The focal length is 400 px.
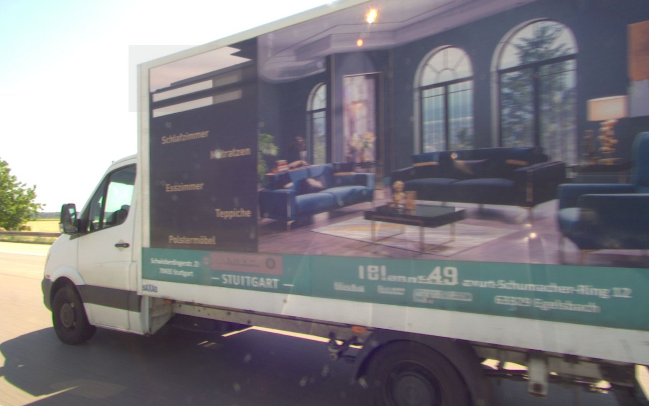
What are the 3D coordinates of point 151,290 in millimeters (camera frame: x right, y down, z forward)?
(-1766, 853, 3929)

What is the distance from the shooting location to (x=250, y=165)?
317 centimetres

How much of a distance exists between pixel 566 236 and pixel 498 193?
40 centimetres

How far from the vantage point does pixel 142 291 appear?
3973 mm

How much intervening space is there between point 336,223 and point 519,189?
3.78 feet

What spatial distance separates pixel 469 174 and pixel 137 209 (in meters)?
3.37

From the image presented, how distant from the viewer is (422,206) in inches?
99.4

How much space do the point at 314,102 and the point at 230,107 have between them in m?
0.81

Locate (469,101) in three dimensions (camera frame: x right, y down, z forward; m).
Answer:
(0.86, -0.58, 2.42)

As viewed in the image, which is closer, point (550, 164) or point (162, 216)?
point (550, 164)

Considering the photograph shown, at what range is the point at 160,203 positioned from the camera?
3.98m

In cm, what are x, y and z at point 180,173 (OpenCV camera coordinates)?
(-155, -30, 419)

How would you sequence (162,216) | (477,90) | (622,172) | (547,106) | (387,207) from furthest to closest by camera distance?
(162,216), (387,207), (477,90), (547,106), (622,172)

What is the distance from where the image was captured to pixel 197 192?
12.2ft

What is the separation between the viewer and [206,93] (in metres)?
3.39

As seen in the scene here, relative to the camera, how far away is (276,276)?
300 cm

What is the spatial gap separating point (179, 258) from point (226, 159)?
1.12 metres

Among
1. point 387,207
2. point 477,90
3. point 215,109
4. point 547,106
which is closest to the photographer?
point 547,106

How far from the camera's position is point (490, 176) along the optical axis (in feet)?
7.68

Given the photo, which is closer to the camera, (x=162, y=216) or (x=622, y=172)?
(x=622, y=172)

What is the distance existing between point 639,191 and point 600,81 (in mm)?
576

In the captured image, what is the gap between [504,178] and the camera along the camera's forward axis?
2.32 metres

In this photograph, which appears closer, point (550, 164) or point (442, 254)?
point (550, 164)
